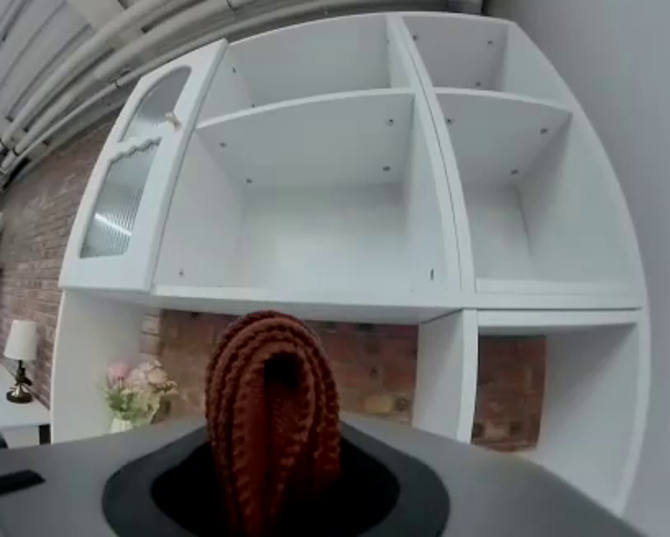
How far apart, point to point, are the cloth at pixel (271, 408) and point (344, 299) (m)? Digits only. 0.210
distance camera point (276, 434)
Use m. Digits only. 0.063
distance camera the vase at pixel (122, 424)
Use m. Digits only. 0.387
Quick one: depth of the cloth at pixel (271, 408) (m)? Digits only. 0.066
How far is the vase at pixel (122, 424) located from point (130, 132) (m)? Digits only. 0.719
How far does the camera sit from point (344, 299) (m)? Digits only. 0.275
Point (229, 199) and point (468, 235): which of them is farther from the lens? point (229, 199)
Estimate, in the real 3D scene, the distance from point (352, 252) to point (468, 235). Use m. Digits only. 0.287
